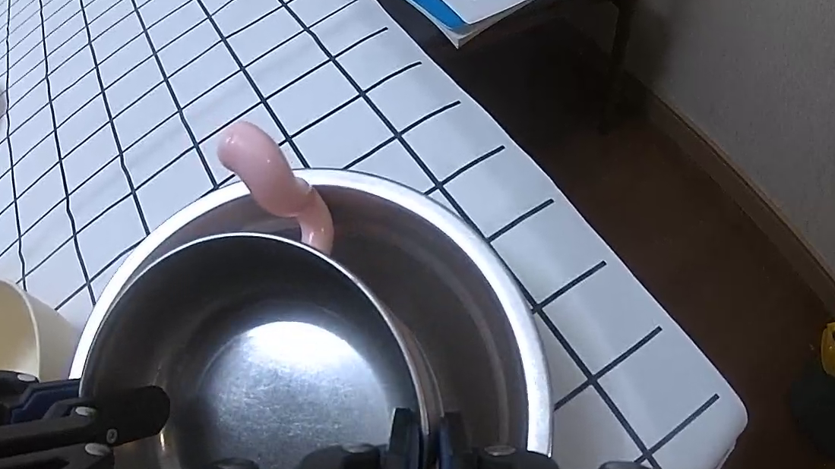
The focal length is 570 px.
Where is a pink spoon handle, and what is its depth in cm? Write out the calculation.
Pixel: (249, 152)
Edges: (261, 207), (296, 176)
Size in pixels = sqrt((296 - 261)^2 + (207 - 176)^2) = 47 px
Actual size: about 1.5 cm
Depth = focal length * actual size / size in pixels = 570 * 1.5 / 47 = 18.2 cm
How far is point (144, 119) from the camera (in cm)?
32.9
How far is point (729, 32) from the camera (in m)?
0.80
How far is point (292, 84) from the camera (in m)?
0.32
